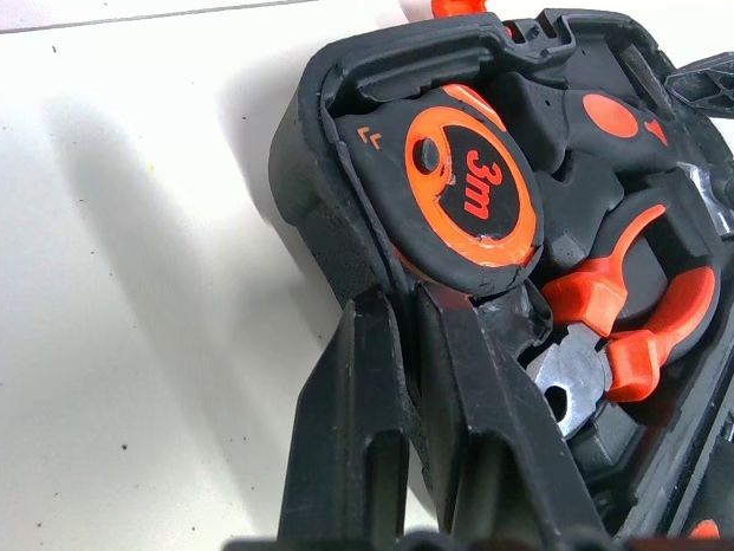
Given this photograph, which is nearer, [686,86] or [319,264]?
[319,264]

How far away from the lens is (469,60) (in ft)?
0.433

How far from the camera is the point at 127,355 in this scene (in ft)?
0.326

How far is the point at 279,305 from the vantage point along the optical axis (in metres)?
0.117

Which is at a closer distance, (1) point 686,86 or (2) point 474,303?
(2) point 474,303

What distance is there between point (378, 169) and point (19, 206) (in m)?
0.076

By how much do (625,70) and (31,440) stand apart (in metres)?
0.219

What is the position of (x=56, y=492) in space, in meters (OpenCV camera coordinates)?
(-0.060, 0.042, 0.088)

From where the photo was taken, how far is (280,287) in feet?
0.388

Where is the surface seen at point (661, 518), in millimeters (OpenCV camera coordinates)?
(73, 61, 116)

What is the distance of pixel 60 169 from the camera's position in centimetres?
10.2

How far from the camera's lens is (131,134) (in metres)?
0.112

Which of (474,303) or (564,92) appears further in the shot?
(564,92)

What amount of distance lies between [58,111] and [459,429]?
0.361ft

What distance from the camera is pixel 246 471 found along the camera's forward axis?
104 millimetres

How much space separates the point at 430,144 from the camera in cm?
10.7

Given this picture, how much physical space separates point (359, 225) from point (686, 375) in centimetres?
11.4

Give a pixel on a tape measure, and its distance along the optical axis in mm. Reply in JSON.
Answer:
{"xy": [465, 186], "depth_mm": 111}
